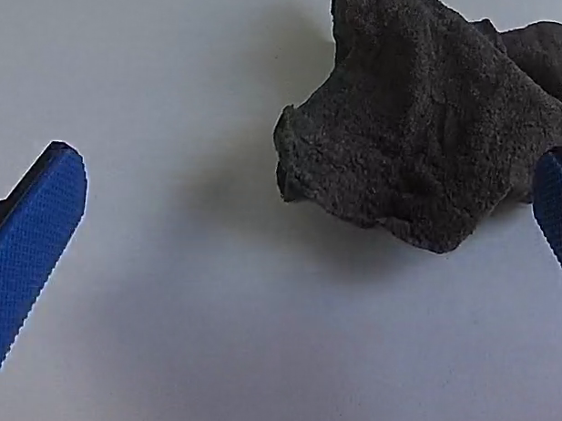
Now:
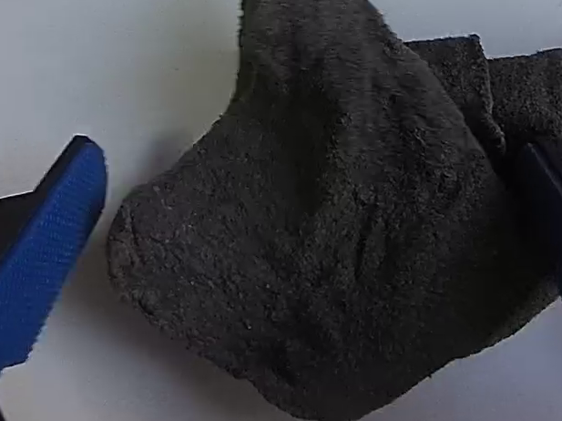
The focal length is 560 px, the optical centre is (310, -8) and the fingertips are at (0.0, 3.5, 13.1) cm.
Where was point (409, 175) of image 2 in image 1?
[465, 81]
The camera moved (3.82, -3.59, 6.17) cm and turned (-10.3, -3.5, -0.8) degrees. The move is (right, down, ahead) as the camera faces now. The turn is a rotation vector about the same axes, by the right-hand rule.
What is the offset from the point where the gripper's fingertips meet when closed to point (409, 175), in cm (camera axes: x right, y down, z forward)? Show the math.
In image 1: (465, 81)
Lens distortion: small
With the camera's turn undone = (465, 81) rotated by (10.3, 3.5, 0.8) degrees = (500, -17)
Shift in y = -17 − 175 = -192 px
Pixels from centre = -17 − (-8) = -9 px
Depth = (focal length × move down − pixels from centre × move ahead) / shift = (560 × (-3.59) − (-9) × 6.17) / (-192) = (-2010.4 − (-55.53)) / (-192) = -1954.87 / (-192) = 10.2 cm
Right of the camera ≈ 1.9 cm
Down from the camera ≈ 3.5 cm
Offset = (right, down, depth) − fingertips = (1.9, 3.5, 10.2) − (0.0, 3.5, 13.1) = (1.9, 0.0, -2.9) cm
If I closed now, would that point be between the fingertips? maybe
